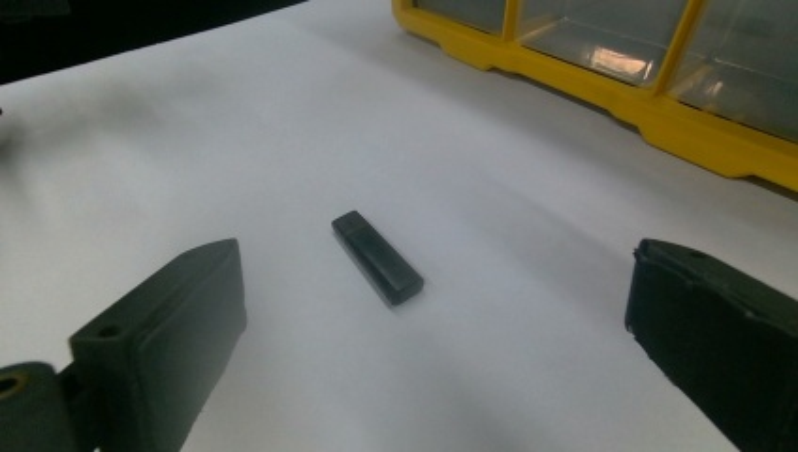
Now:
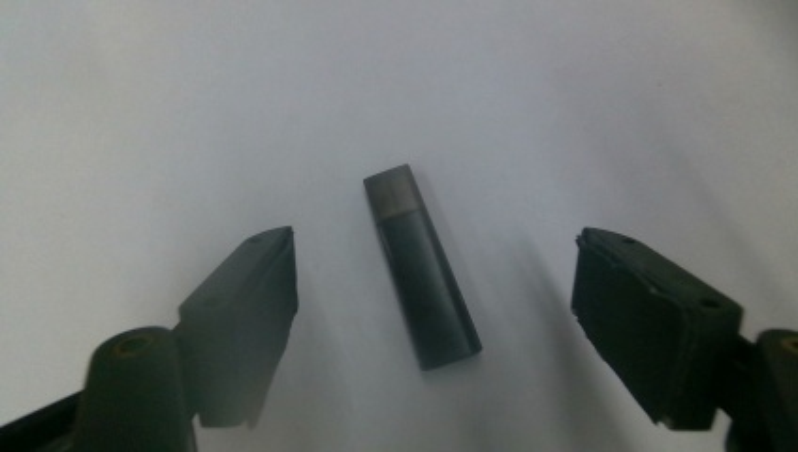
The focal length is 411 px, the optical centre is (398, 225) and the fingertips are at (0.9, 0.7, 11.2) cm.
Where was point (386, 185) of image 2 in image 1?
[345, 220]
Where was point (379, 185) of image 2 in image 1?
[341, 221]
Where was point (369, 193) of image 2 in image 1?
[336, 227]
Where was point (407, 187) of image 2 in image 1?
[358, 218]
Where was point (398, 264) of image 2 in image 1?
[361, 254]
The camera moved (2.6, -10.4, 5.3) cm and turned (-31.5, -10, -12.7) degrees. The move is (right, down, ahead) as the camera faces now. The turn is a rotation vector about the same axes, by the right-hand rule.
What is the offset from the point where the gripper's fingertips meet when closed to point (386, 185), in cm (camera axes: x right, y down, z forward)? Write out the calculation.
In image 1: (345, 220)
Lens distortion: small
Without the rotation = (345, 220) rotated by (31.5, 10, 12.7) degrees = (447, -37)
Shift in y = -37 - 185 = -222 px
Pixels from centre = -37 - 225 = -262 px
Depth = (focal length * move down - pixels from centre * move ahead) / shift = (411 * (-10.4) - (-262) * 5.3) / (-222) = (-4274.4 - (-1388.6)) / (-222) = -2885.8 / (-222) = 13.0 cm
Right of the camera = (x - centre x) * depth / focal length = (386 - 398) * 13.0 / 411 = -0.4 cm
Down from the camera = (y - centre y) * depth / focal length = (185 - 225) * 13.0 / 411 = -1.3 cm
Offset = (right, down, depth) - fingertips = (-0.4, -1.3, 13.0) - (0.9, 0.7, 11.2) = (-1.3, -2.0, 1.8) cm
Between the fingers? no
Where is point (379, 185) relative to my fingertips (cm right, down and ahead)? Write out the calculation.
In image 1: (341, 221)
Lens distortion: small
Without the rotation = (341, 221) rotated by (31.5, 10, 12.7) degrees = (442, -37)
Shift in y = -37 - 185 = -222 px
Pixels from centre = -37 - 225 = -262 px
Depth = (focal length * move down - pixels from centre * move ahead) / shift = (411 * (-10.4) - (-262) * 5.3) / (-222) = (-4274.4 - (-1388.6)) / (-222) = -2885.8 / (-222) = 13.0 cm
Right of the camera = (x - centre x) * depth / focal length = (379 - 398) * 13.0 / 411 = -0.6 cm
Down from the camera = (y - centre y) * depth / focal length = (185 - 225) * 13.0 / 411 = -1.3 cm
Offset = (right, down, depth) - fingertips = (-0.6, -1.3, 13.0) - (0.9, 0.7, 11.2) = (-1.5, -2.0, 1.8) cm
Between the fingers? no
